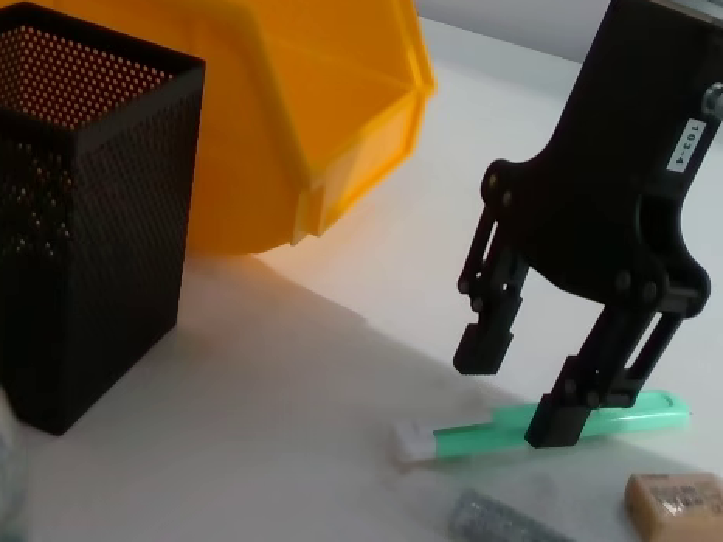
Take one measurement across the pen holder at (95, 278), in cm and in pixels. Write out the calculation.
Physical size ≈ 13.8 cm
Edge pixels: (65, 17), (65, 429)
Size in pixels = 429 − 17 = 412 px
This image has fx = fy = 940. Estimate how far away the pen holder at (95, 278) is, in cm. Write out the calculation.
Distance = focal length × physical size / size in pixels = 940 × 13.8 / 412 = 31.5 cm
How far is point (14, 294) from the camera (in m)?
0.284
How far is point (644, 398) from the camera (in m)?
0.375
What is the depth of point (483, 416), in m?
0.356
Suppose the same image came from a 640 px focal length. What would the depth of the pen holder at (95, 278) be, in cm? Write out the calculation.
Distance = focal length × physical size / size in pixels = 640 × 13.8 / 412 = 21.4 cm
